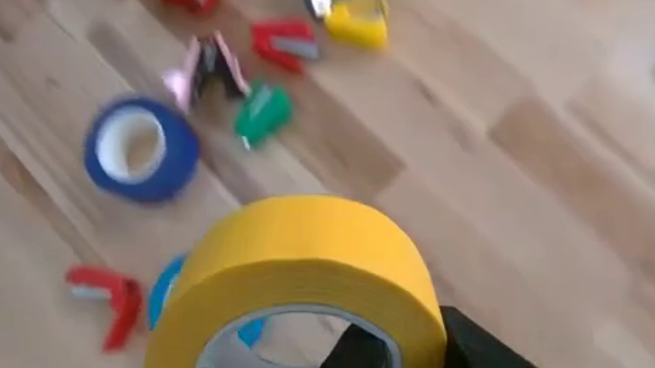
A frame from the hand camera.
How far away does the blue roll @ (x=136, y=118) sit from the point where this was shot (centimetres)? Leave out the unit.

27.7

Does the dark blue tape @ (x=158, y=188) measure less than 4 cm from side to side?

No

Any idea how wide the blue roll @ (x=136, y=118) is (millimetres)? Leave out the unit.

66

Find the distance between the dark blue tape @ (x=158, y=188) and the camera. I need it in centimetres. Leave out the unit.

27.3

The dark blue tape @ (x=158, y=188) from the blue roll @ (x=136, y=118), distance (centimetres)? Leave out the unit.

4.6

